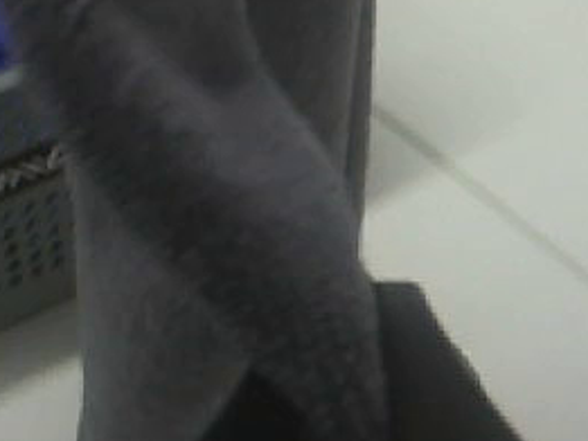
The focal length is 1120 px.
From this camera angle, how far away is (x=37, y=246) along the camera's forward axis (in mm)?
463

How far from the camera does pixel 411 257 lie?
524 mm

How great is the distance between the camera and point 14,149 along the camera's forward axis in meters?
0.423

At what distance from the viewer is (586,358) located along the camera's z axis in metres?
0.500

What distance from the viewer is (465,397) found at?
0.309 feet

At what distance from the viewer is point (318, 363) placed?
9.7 cm

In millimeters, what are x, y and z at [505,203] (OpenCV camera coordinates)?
(103, -8, 548)

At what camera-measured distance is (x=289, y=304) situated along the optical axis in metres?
0.093

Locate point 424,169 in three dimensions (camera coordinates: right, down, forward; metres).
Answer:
(0.065, -0.025, 0.558)

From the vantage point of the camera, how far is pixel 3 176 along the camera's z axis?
0.429 meters

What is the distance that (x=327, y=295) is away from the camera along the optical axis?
0.309ft

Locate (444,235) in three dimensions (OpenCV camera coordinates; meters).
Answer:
(0.071, 0.007, 0.534)
